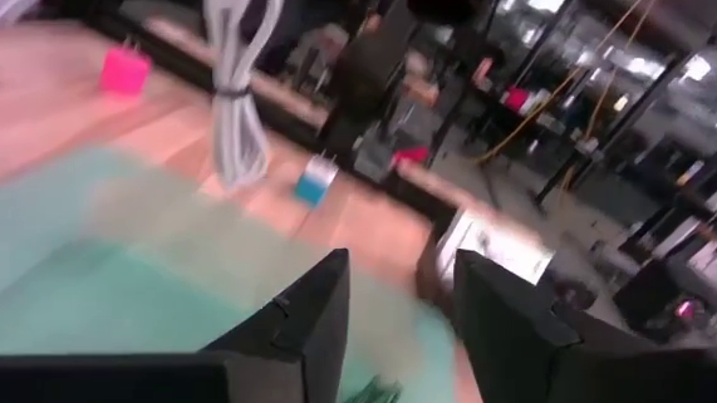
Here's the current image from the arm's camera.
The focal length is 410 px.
Operator: From the camera's point of view, is the point at [383, 28] more than 100cm away? Answer yes or no.
Robot: no
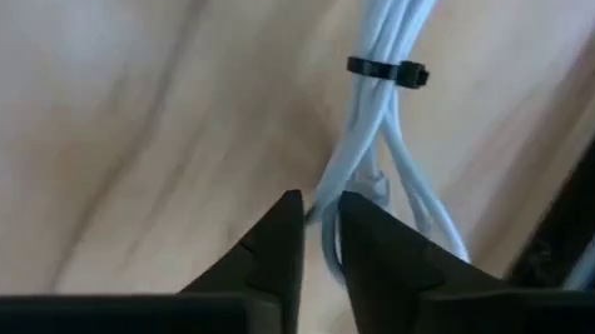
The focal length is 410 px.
Operator: From the camera's point of view, is the point at [301, 318] more than 9cm away? Answer yes or no.
Robot: yes
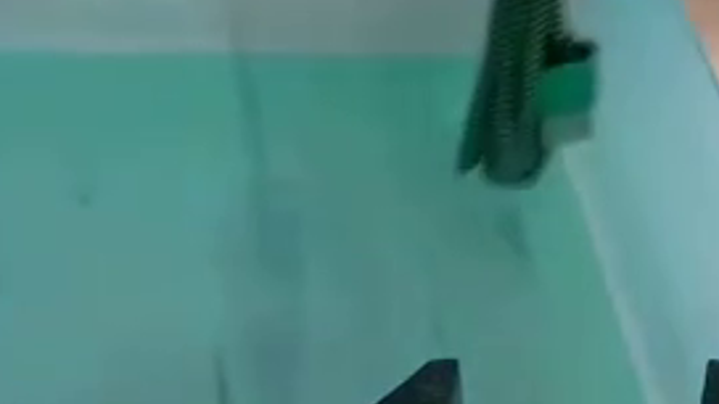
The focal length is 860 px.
Operator: From the camera's point of view, is the point at [347, 146] more than 33cm away? Answer yes or no.
Robot: no
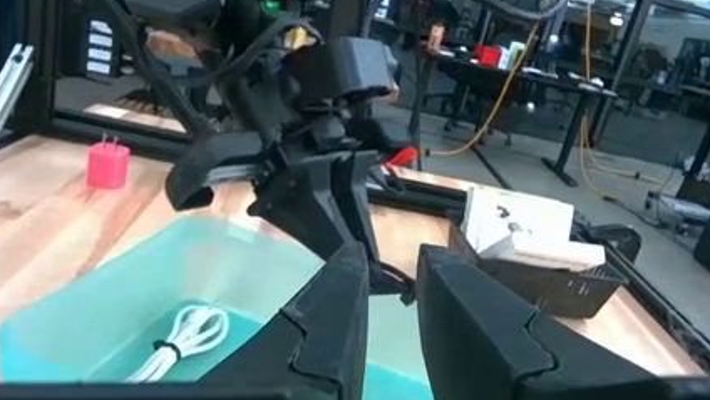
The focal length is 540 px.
Operator: From the camera's point of view, is the point at [595, 25] more than 200cm away? Answer yes or no.
Robot: yes
